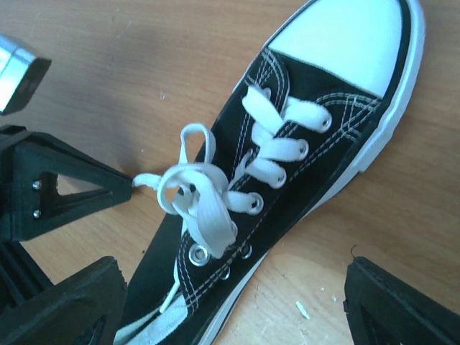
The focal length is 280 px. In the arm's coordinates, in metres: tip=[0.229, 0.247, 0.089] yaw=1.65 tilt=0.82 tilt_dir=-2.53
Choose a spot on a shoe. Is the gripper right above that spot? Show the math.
Shoe: at (317, 106)
Going straight down, the gripper lands at: (300, 257)
Offset right in the image ≈ 0.025 m
Offset up in the image ≈ 0.068 m
Image right, in the arm's axes = (cos(yaw), sin(yaw)) = (cos(1.65), sin(1.65)) = (-0.079, 0.997)
Image up, in the arm's axes = (-sin(yaw), cos(yaw)) = (-0.997, -0.079)
Move = offset right · image right + offset up · image up = 0.025 · (-0.079, 0.997) + 0.068 · (-0.997, -0.079) = (-0.070, 0.020) m
New position = tip + move = (0.229, 0.247) + (-0.070, 0.020) = (0.159, 0.267) m
Distance to move = √((-0.070)² + 0.020²) = 0.073 m
Lined up (within 0.02 m)? 0.073 ≥ 0.02, so no
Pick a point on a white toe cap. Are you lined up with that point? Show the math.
White toe cap: at (347, 37)
Going straight down, the gripper lands at: (300, 257)
Offset right in the image ≈ 0.040 m
Offset up in the image ≈ 0.102 m
Image right, in the arm's axes = (cos(yaw), sin(yaw)) = (cos(1.65), sin(1.65)) = (-0.079, 0.997)
Image up, in the arm's axes = (-sin(yaw), cos(yaw)) = (-0.997, -0.079)
Move = offset right · image right + offset up · image up = 0.040 · (-0.079, 0.997) + 0.102 · (-0.997, -0.079) = (-0.105, 0.032) m
New position = tip + move = (0.229, 0.247) + (-0.105, 0.032) = (0.124, 0.279) m
Distance to move = √((-0.105)² + 0.032²) = 0.110 m
Lined up (within 0.02 m)? 0.110 ≥ 0.02, so no
